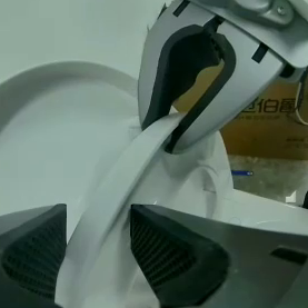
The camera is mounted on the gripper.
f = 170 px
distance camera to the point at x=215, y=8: 3.7 in.
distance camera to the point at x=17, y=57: 8.3 in.
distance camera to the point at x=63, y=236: 3.3 in.
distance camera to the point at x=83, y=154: 8.1 in.
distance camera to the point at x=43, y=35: 9.8 in.
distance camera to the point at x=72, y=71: 6.5 in.
